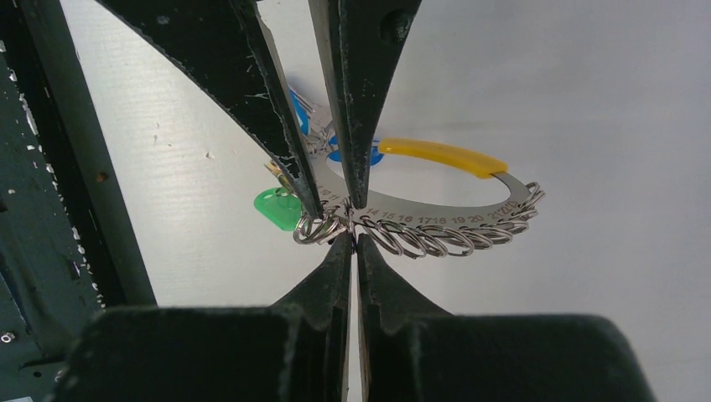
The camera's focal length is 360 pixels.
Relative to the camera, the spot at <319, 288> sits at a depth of 9.0 cm.
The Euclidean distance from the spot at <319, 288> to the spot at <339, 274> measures 1.1 cm.
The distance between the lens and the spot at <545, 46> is 27.1 cm.
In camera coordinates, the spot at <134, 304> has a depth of 32.4 cm.
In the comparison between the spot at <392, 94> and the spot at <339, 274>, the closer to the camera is the spot at <339, 274>.
